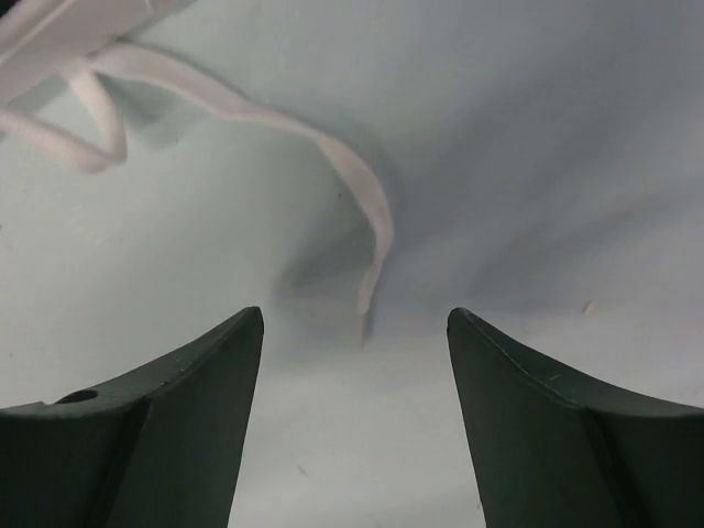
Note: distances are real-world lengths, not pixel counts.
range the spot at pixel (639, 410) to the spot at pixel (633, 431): 15 mm
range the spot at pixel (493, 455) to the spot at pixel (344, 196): 86 mm
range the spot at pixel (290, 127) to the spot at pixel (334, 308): 67 mm
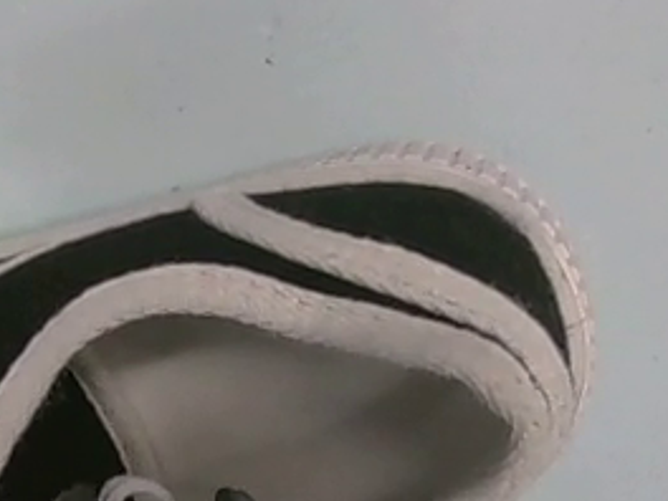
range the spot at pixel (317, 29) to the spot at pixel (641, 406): 106 mm
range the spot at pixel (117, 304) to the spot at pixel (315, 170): 48 mm
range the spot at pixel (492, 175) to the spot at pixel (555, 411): 88 mm
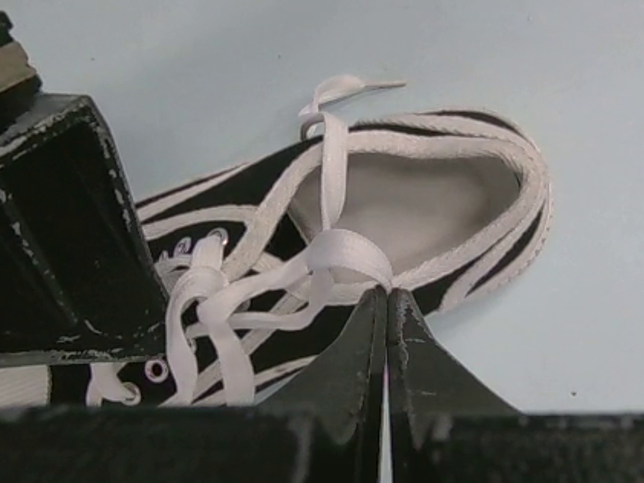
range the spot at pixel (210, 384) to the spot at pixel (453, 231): 101 mm
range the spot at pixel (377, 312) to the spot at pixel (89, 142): 71 mm
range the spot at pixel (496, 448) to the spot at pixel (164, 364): 188 mm
